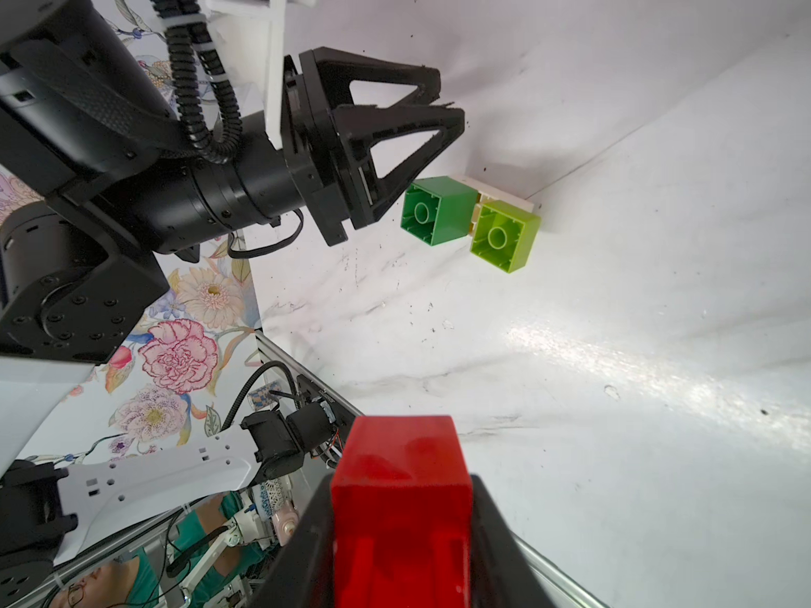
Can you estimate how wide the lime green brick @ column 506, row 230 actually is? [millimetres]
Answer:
36
